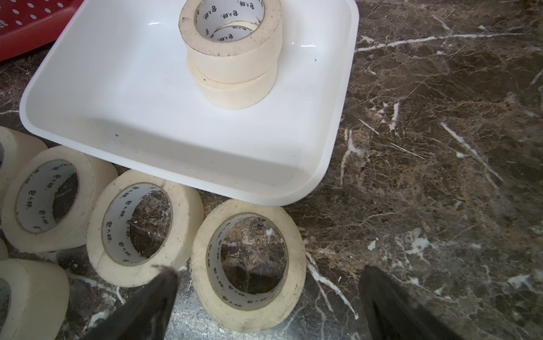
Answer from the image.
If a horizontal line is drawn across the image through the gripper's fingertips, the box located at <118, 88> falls above it.
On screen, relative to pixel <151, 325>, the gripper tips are higher.
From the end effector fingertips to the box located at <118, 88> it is 35.3 cm.
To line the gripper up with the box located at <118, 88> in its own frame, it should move 24.0 cm left and 6.0 cm up.
